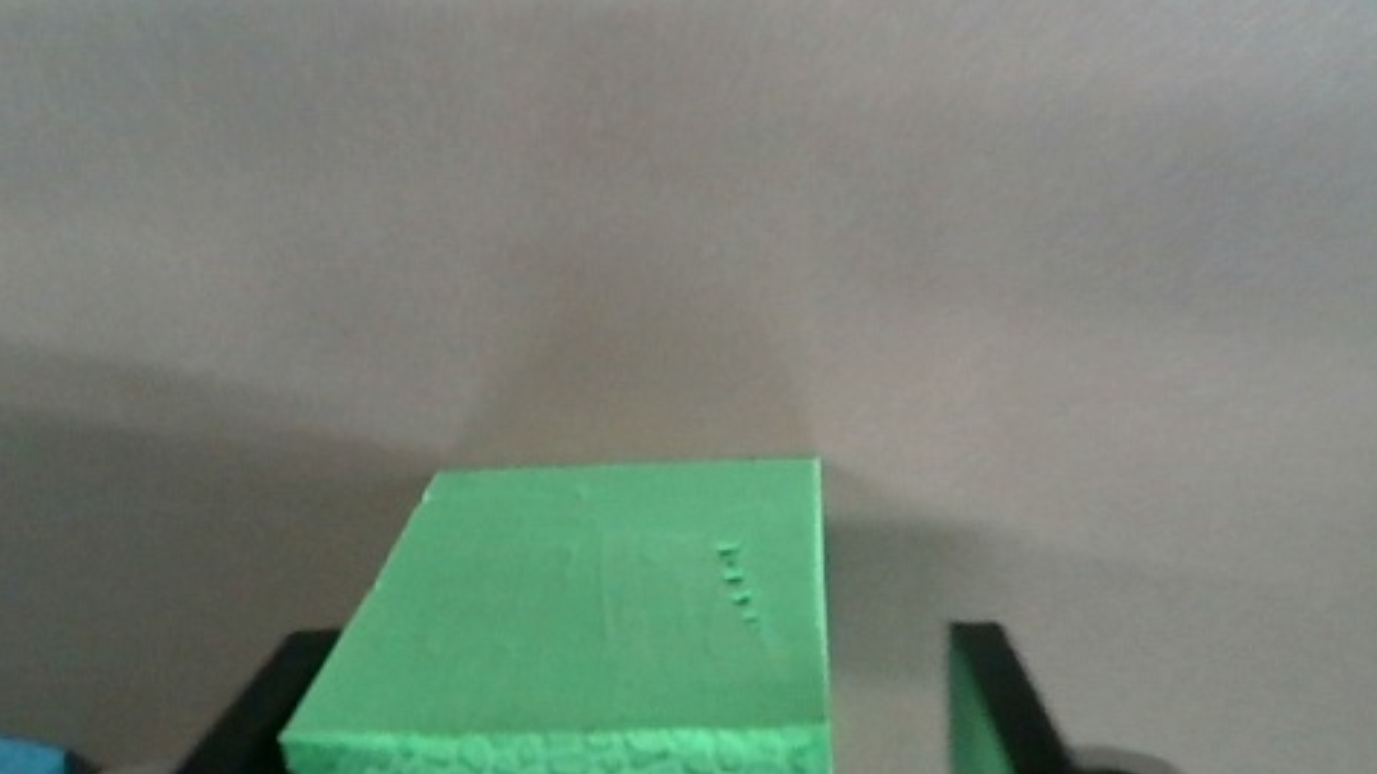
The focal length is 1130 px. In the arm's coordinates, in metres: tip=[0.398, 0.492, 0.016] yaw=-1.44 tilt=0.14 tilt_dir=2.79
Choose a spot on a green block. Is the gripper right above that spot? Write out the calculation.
Green block: at (569, 705)
Where the gripper would land: (649, 656)
Gap right in the picture ≈ -0.004 m
Gap up in the picture ≈ 0.017 m, ignoring height (the point only appears below the landing spot because of the viewpoint)
Picture right, in the arm's axes = (cos(yaw), sin(yaw)) = (cos(-1.44), sin(-1.44)) = (0.130, -0.991)
Picture up, in the arm's axes = (-sin(yaw), cos(yaw)) = (0.991, 0.130)
Move = gap right × picture right + gap up × picture up = -0.004 × (0.130, -0.991) + 0.017 × (0.991, 0.130) = (0.016, 0.006) m
New position = tip + move = (0.398, 0.492) + (0.016, 0.006) = (0.414, 0.498) m
Distance to move = √(0.016² + 0.006²) = 0.017 m
Lined up (within 0.02 m)? 0.017 < 0.02, so yes
